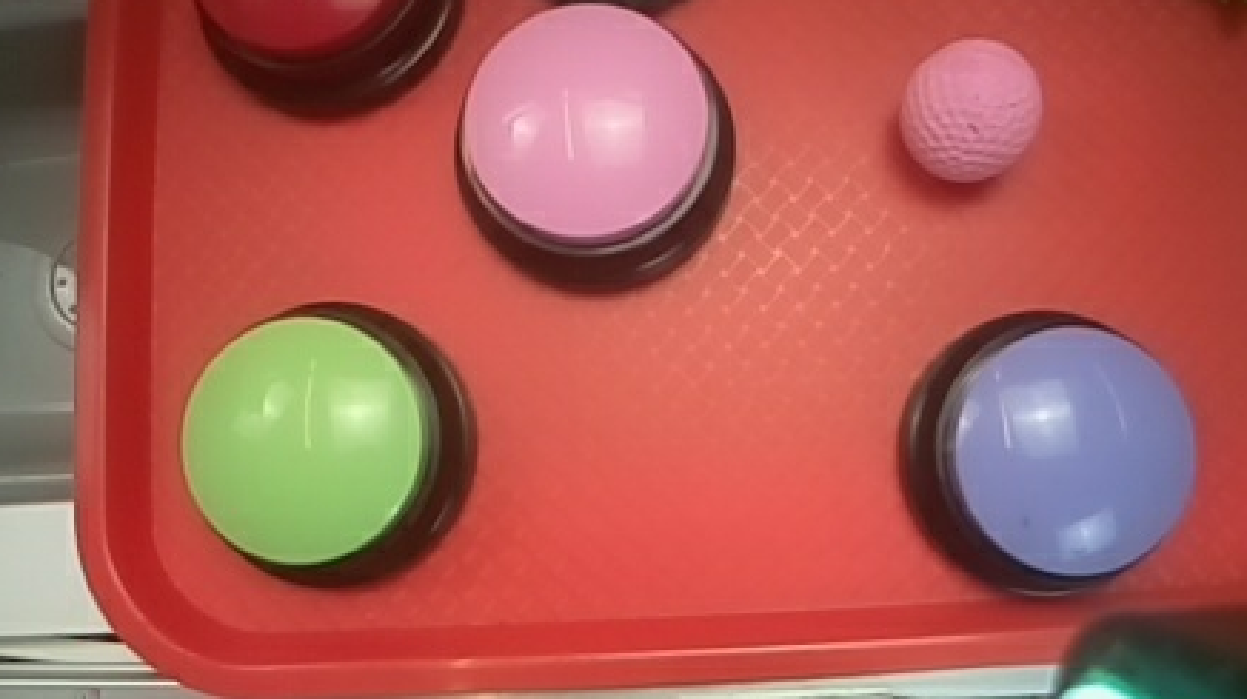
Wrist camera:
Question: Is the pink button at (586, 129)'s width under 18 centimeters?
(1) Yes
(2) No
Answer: (1)

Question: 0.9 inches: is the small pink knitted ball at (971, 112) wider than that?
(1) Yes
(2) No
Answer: (1)

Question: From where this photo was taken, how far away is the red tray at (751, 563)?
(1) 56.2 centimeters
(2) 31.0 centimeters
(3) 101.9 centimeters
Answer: (2)

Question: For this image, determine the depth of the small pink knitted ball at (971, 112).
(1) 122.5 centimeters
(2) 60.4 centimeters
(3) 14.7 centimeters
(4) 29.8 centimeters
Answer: (4)

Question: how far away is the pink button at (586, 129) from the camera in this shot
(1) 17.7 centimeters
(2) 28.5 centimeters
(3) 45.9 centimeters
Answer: (2)

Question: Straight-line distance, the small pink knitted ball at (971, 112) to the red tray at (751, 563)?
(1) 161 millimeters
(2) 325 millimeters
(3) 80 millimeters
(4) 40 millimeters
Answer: (1)

